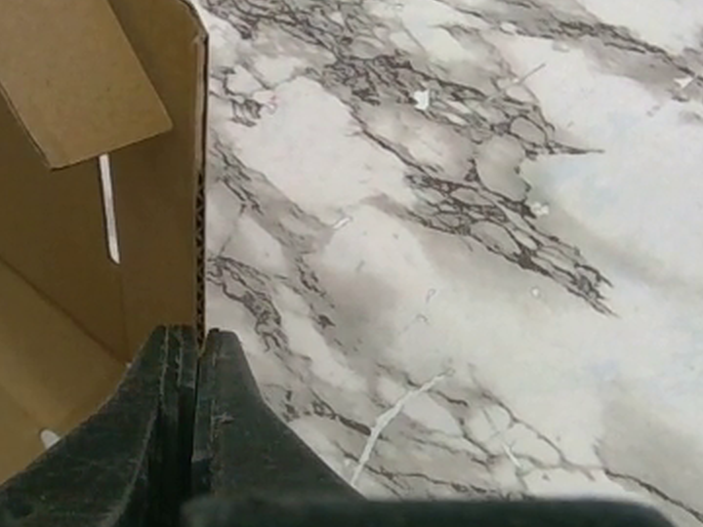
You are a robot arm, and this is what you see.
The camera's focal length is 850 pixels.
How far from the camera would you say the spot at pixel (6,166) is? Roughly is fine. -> That's 20 cm.
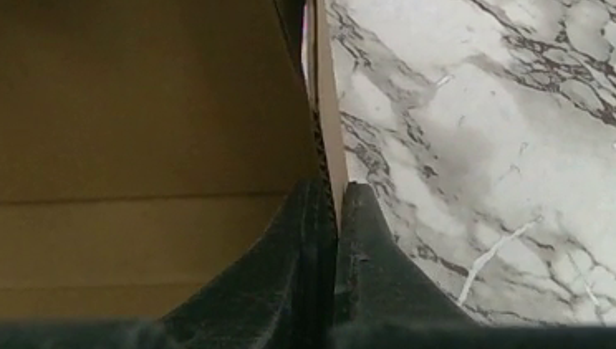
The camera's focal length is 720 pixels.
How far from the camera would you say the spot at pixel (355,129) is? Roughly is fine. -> That's 23 cm.
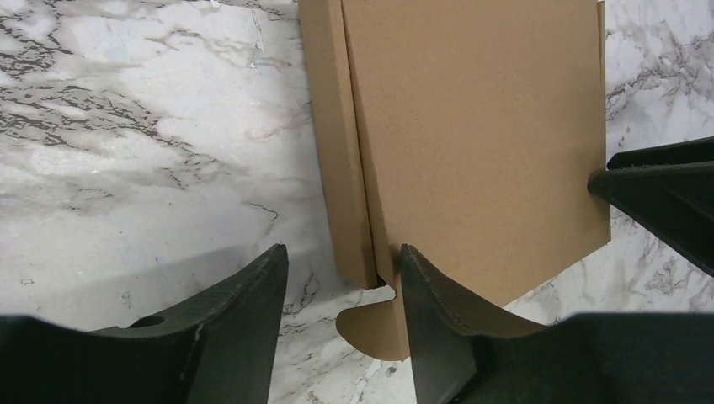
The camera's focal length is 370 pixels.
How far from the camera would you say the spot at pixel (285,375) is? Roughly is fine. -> That's 18 cm.
